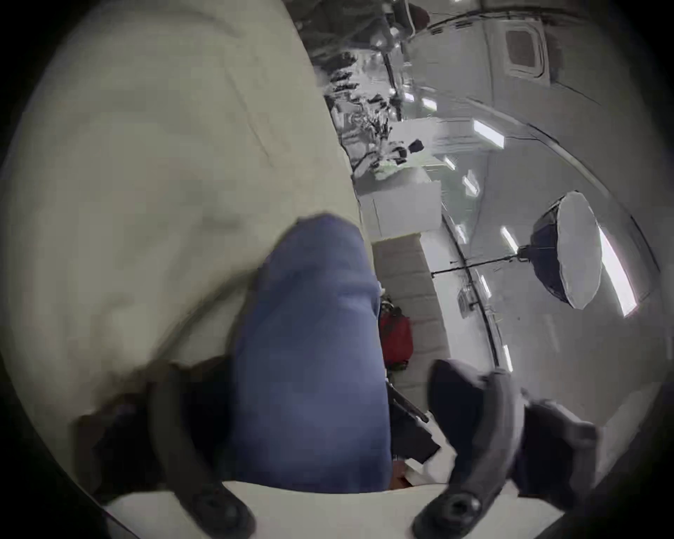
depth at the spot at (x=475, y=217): 6.88 m
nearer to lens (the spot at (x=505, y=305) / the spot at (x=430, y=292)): the spot at (x=430, y=292)
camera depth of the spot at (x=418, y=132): 4.49 m
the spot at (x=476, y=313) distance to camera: 5.59 m
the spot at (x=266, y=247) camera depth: 0.13 m
